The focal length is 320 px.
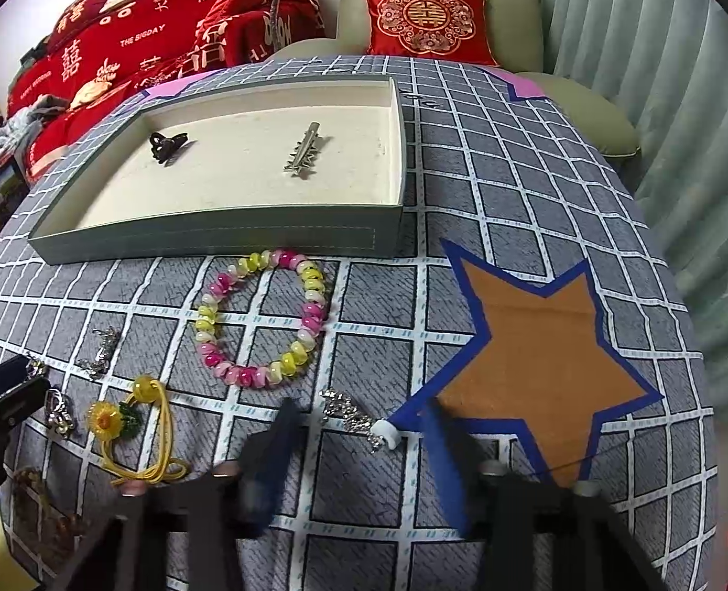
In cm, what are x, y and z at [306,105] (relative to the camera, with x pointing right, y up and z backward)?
(-5.6, 19.3, -28.2)

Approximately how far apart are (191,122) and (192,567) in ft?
1.253

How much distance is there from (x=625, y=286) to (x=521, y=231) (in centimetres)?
8.7

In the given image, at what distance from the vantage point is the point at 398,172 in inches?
6.77

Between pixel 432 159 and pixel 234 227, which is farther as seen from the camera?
pixel 432 159

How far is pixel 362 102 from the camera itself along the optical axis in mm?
278

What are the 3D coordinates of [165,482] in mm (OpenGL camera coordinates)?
(-86, -79, -102)

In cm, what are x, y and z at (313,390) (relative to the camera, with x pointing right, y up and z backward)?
(-2.1, -3.9, -12.8)

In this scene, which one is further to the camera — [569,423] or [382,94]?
[382,94]

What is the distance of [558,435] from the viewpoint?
0.116 metres

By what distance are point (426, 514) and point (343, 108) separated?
0.323m

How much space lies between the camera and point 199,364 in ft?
0.439

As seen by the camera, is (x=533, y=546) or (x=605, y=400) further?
(x=605, y=400)

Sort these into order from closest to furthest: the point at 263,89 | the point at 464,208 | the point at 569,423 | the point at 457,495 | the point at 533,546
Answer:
1. the point at 533,546
2. the point at 457,495
3. the point at 569,423
4. the point at 464,208
5. the point at 263,89

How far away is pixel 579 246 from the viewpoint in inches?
7.27

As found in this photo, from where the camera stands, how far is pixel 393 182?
186 millimetres

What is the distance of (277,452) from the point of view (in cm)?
8.5

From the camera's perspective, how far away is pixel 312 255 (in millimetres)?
168

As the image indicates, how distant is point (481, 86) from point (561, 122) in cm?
12.4

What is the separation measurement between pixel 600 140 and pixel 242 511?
878mm

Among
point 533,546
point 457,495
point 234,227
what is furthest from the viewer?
point 234,227

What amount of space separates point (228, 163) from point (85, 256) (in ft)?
0.427

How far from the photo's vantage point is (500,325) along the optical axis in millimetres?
147
